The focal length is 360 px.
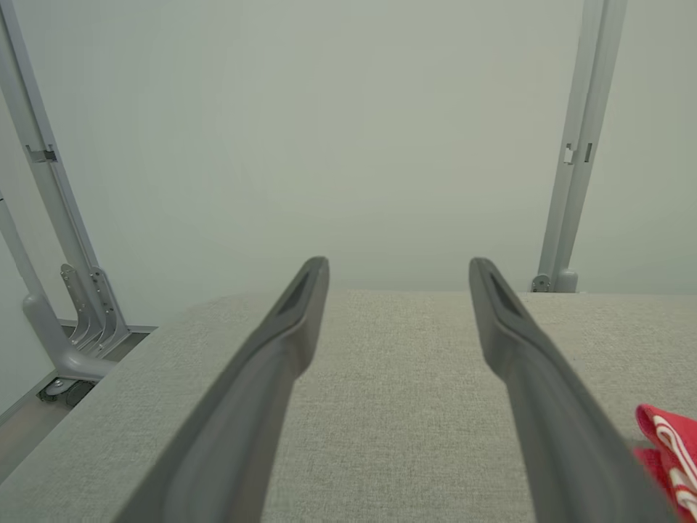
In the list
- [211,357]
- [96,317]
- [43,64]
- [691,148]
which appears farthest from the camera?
[96,317]

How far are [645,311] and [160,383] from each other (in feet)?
1.677

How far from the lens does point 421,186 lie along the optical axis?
656 mm

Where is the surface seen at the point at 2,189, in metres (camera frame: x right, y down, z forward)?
(-0.630, -0.132, 0.680)

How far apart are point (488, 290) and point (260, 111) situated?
2.131 ft

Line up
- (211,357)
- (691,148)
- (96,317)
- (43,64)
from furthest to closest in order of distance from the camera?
(96,317), (43,64), (691,148), (211,357)

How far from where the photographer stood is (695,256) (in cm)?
62.9

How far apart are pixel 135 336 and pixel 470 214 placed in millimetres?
845

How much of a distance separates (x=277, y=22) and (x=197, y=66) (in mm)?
162

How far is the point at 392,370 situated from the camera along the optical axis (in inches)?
12.34

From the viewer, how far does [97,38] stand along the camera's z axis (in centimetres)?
63.0

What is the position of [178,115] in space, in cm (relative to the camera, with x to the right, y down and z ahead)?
(-30.9, -26.8, 67.1)

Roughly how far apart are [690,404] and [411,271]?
20.54 inches

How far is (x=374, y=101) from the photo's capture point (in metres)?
0.604

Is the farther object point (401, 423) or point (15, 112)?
point (15, 112)

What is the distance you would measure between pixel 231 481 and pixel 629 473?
6.3cm

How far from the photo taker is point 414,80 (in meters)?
0.578

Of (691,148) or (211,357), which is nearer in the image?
(211,357)

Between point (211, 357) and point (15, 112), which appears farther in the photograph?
point (15, 112)

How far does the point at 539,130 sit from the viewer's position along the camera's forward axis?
0.578 metres

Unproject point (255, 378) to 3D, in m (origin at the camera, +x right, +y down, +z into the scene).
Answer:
(-0.018, 0.023, 0.072)

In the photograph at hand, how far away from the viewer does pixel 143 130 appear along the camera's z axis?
2.274 ft

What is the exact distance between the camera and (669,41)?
1.605 ft
